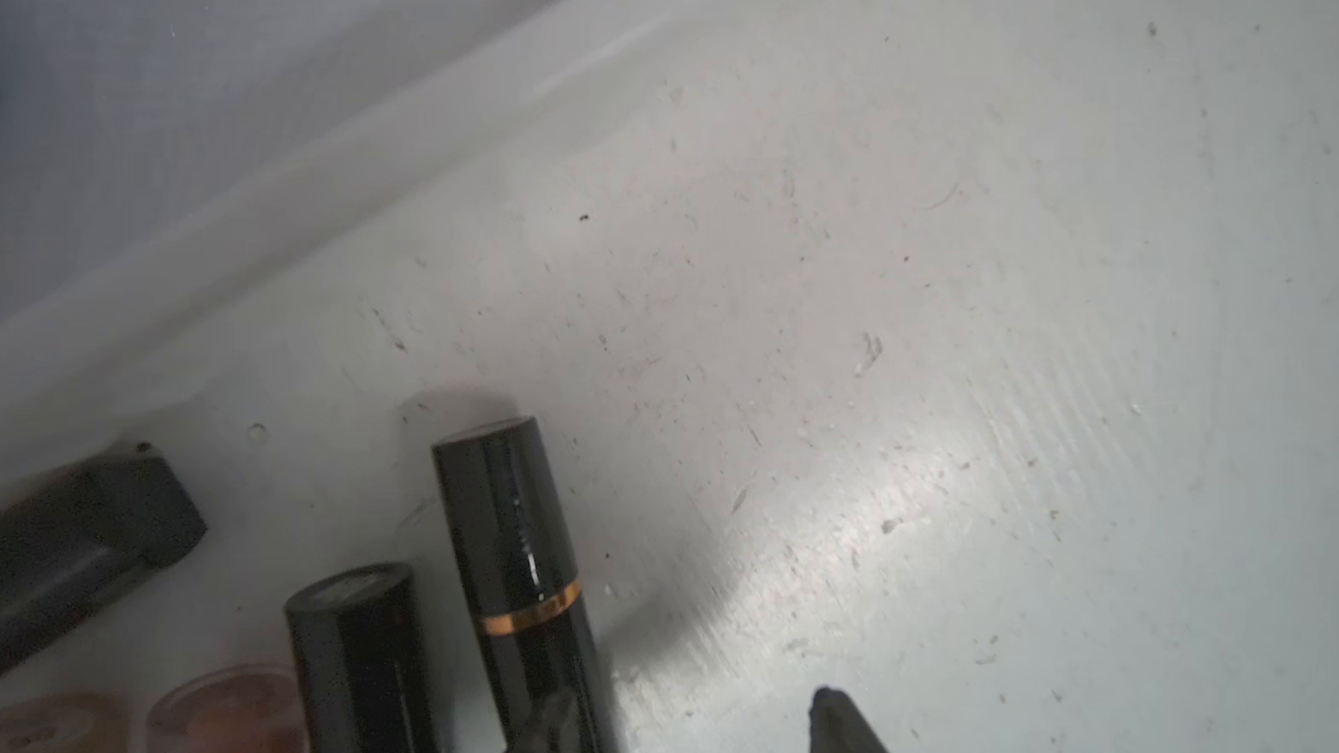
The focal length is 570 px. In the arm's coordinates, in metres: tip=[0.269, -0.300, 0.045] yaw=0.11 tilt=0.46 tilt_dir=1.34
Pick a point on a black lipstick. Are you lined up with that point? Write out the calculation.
Black lipstick: at (533, 611)
Where the gripper would land: (642, 624)
Gap right in the picture ≈ -0.022 m
Gap up in the picture ≈ 0.011 m
Picture right, in the arm's axes = (cos(yaw), sin(yaw)) = (cos(0.11), sin(0.11)) = (0.994, 0.110)
Picture up, in the arm's axes = (-sin(yaw), cos(yaw)) = (-0.110, 0.994)
Move = gap right · picture right + gap up · picture up = -0.022 · (0.994, 0.110) + 0.011 · (-0.110, 0.994) = (-0.023, 0.009) m
Target = tip + move = (0.269, -0.300) + (-0.023, 0.009) = (0.246, -0.291) m
Length of the move = √((-0.023)² + 0.009²) = 0.025 m
Lined up (within 0.02 m)? 0.025 ≥ 0.02, so no
